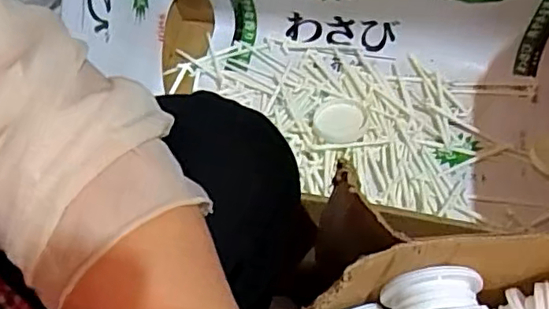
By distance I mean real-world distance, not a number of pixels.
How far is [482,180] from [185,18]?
20.67 inches

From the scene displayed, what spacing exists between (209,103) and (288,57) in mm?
588

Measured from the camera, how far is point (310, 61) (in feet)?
3.105

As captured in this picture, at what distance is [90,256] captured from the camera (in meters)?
0.263

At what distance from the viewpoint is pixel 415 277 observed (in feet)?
1.333

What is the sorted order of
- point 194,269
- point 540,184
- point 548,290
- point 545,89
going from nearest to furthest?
point 194,269 < point 548,290 < point 540,184 < point 545,89

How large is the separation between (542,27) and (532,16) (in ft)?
0.101

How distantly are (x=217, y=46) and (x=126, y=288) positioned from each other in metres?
0.751

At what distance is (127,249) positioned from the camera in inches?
10.33

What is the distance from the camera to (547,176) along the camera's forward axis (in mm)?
831

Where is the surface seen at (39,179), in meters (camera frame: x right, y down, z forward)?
(-0.105, 0.011, 0.272)

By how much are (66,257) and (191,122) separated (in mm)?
127

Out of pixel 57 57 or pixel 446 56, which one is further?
pixel 446 56

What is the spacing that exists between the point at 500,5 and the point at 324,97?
28.7cm

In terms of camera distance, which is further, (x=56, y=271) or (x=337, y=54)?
(x=337, y=54)

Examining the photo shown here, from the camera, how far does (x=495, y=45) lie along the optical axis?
2.941 feet

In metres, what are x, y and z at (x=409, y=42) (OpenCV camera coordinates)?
(0.216, -0.177, 0.931)

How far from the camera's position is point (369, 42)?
3.104ft

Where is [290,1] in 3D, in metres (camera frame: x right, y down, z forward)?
(0.025, -0.233, 0.906)

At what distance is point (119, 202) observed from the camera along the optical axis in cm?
27.5

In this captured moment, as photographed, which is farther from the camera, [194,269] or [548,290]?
[548,290]

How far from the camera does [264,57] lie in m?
0.950

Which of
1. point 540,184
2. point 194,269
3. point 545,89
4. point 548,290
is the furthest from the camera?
point 545,89
